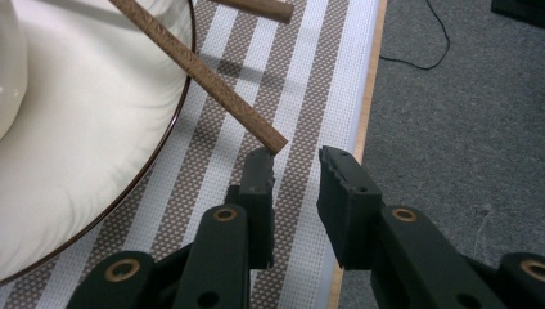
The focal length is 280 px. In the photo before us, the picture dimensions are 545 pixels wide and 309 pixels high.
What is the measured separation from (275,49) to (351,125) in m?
0.055

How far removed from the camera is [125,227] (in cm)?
11.7

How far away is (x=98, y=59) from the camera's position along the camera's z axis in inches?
5.00

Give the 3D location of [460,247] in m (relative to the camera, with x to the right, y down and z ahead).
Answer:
(0.531, 0.261, 0.774)

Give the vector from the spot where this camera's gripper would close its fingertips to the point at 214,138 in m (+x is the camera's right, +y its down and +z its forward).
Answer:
(-0.035, -0.016, 0.018)

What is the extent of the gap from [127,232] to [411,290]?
0.108 m

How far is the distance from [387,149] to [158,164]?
816 millimetres

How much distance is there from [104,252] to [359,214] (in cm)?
10.3

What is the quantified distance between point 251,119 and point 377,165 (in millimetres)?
800

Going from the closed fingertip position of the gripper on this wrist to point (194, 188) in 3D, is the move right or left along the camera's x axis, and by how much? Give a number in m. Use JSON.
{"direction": "left", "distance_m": 0.043}

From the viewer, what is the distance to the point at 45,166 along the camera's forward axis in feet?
0.372

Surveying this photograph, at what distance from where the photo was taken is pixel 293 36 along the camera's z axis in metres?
0.148

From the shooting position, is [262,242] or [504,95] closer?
[262,242]

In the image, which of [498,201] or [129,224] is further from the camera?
[498,201]

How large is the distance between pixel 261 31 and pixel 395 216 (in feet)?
0.385

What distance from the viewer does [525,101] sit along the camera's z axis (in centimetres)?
91.7

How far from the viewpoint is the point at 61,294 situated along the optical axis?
0.109 metres

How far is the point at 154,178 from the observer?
12.3 centimetres

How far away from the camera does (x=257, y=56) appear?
0.143 metres

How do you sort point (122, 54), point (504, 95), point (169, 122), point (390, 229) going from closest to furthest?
point (390, 229)
point (169, 122)
point (122, 54)
point (504, 95)

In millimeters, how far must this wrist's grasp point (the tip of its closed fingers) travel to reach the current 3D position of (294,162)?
18

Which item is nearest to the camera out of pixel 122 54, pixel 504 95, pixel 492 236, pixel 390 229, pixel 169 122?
pixel 390 229

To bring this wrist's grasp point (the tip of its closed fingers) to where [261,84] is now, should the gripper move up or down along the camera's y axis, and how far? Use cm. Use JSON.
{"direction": "up", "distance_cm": 4.3}

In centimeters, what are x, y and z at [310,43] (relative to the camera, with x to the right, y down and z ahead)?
(2.1, -5.9, 14.7)

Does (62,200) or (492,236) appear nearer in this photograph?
(62,200)

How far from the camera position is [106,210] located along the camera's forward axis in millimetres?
87

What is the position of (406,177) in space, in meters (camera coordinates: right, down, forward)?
(0.400, 0.066, 0.817)
